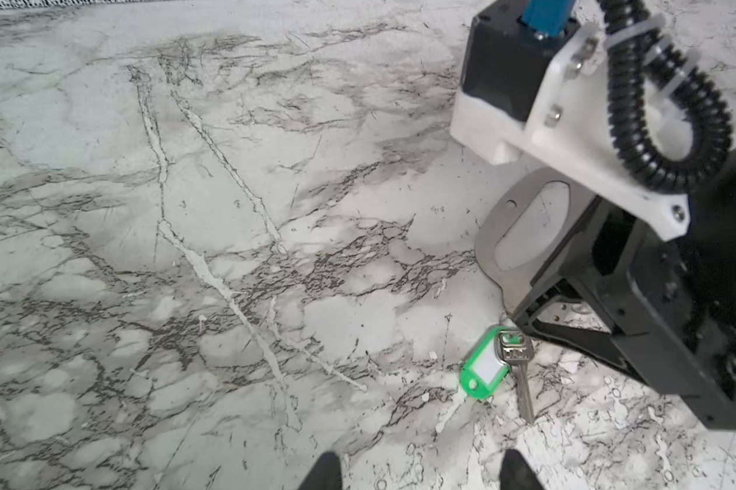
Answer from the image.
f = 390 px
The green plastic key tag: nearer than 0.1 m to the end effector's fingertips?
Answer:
nope
